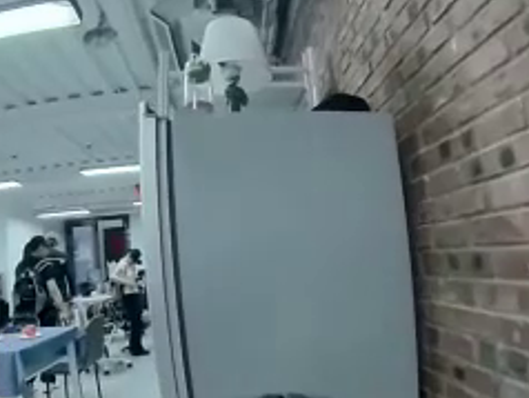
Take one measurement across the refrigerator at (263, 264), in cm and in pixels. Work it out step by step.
Actual size ≈ 54.8 cm
Edges: (145, 264), (410, 264)
Size in the image = 410 − 145 = 265 px
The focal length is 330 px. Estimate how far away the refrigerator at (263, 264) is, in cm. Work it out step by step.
Distance = focal length × actual size / size in the image = 330 × 54.8 / 265 = 68.2 cm
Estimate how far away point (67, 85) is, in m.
2.713
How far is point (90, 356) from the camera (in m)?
2.461
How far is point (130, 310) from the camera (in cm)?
430.1
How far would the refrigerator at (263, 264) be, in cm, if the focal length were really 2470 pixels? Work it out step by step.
Distance = focal length × actual size / size in the image = 2470 × 54.8 / 265 = 510.8 cm
